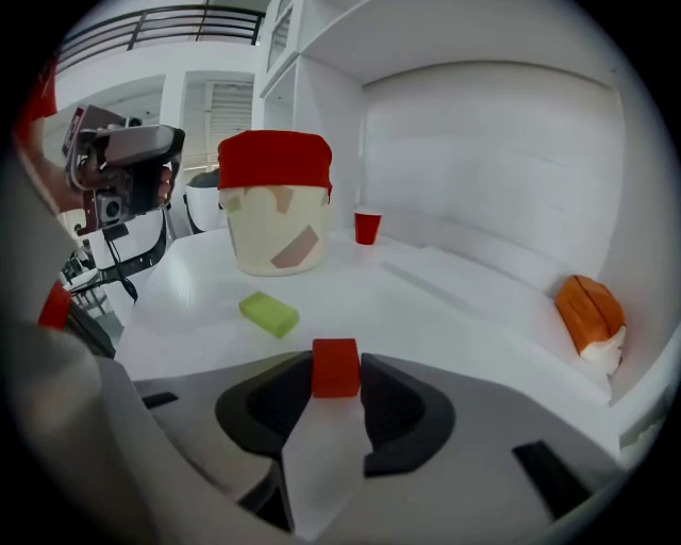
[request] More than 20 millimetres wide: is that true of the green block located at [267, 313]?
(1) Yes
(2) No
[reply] (1)
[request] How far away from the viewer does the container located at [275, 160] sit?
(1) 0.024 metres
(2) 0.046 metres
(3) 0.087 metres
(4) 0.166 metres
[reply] (4)
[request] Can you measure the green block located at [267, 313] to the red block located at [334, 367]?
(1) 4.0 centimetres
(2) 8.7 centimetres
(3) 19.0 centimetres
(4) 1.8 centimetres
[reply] (2)
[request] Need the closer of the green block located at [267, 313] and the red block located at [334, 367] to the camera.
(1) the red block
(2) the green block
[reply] (1)
